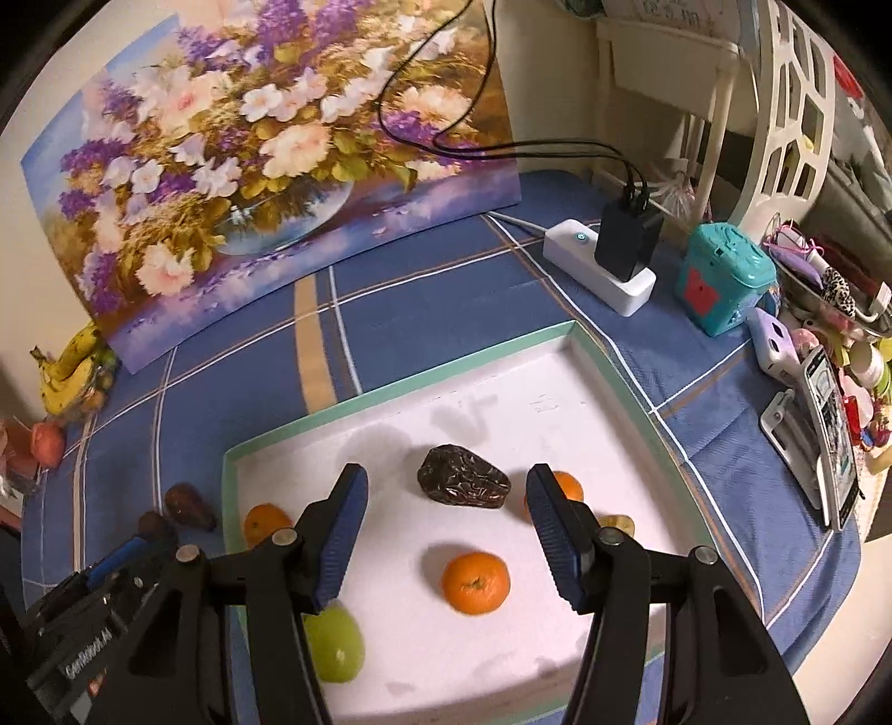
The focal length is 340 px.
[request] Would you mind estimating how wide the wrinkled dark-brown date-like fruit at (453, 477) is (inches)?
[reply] 1.3
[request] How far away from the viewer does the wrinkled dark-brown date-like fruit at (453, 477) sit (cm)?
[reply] 19.3
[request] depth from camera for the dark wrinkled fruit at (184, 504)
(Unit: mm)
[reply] 208
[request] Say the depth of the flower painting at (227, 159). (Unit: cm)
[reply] 24.3
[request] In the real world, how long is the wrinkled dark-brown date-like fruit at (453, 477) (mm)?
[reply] 54
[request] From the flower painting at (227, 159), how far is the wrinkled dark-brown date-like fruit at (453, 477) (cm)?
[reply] 37.0
